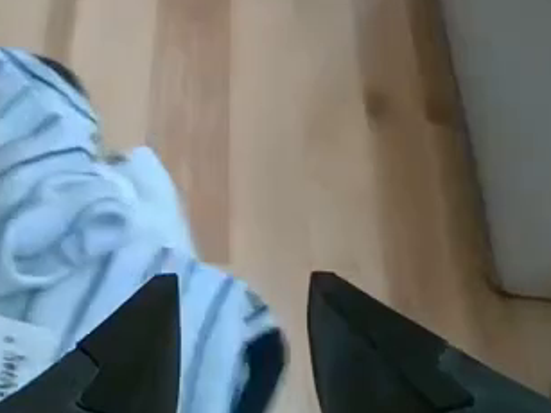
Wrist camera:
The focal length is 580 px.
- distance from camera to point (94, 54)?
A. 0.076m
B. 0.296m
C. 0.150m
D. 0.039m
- B
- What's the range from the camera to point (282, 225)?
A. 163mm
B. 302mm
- B
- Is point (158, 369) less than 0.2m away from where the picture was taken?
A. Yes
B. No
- A
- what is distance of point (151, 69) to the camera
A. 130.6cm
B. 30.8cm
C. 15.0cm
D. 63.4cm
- B
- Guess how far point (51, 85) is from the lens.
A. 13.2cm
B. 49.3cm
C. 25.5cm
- C
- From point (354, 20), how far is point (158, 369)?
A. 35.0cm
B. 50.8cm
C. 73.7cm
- A
